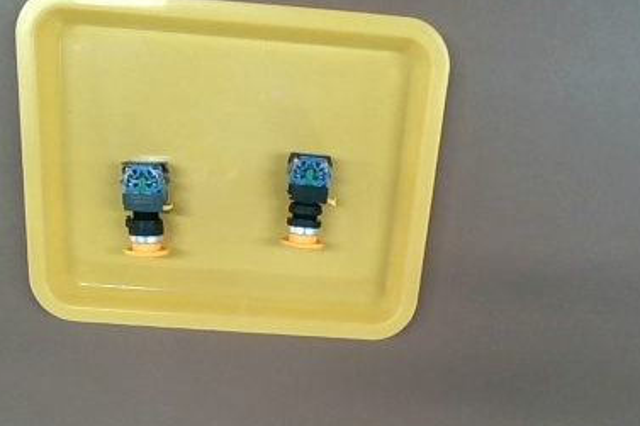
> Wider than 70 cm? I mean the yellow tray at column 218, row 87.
nope
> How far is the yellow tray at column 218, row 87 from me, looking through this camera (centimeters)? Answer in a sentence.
The yellow tray at column 218, row 87 is at a depth of 54.0 cm.
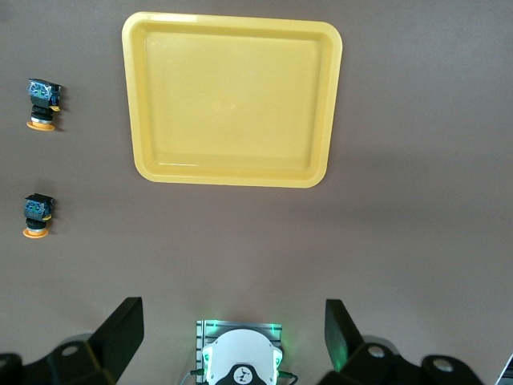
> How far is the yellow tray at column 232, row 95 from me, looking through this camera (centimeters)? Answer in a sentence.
The yellow tray at column 232, row 95 is at a depth of 52.2 cm.
